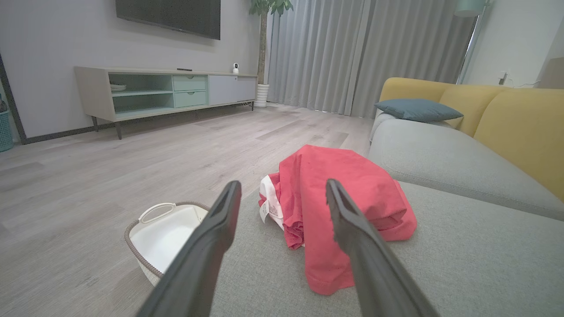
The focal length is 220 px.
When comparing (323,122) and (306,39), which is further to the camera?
(306,39)

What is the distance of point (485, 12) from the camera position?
247.5 cm

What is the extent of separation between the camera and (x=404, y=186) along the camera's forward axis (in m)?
0.498

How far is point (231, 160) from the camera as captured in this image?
57.18 inches

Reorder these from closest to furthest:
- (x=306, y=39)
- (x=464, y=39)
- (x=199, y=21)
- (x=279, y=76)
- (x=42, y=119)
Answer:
(x=42, y=119) < (x=199, y=21) < (x=464, y=39) < (x=306, y=39) < (x=279, y=76)

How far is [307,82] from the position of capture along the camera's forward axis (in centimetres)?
384.7

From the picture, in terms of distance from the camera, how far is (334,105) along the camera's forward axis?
3790 mm

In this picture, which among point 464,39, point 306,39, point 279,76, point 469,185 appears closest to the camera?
point 469,185

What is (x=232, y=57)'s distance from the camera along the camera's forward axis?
305.2 cm

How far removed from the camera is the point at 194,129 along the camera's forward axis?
204.4cm

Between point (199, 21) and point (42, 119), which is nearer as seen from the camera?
point (42, 119)

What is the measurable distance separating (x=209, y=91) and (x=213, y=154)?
3.627ft

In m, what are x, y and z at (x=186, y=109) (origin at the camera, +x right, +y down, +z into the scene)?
(-0.931, -0.568, 2.079)

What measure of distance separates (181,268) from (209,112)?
2.992 m

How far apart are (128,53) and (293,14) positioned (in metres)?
2.819

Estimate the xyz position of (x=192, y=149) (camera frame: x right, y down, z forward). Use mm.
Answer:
(-656, -141, 1578)

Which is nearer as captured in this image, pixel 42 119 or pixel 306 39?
pixel 42 119

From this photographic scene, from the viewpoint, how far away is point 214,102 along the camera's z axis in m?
2.427

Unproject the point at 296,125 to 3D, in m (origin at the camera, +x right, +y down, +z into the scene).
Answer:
(0.173, -0.521, 2.612)

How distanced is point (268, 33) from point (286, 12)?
0.450 m

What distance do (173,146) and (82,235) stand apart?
0.948 meters

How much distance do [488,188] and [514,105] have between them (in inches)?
32.48

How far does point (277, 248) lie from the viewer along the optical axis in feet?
0.979
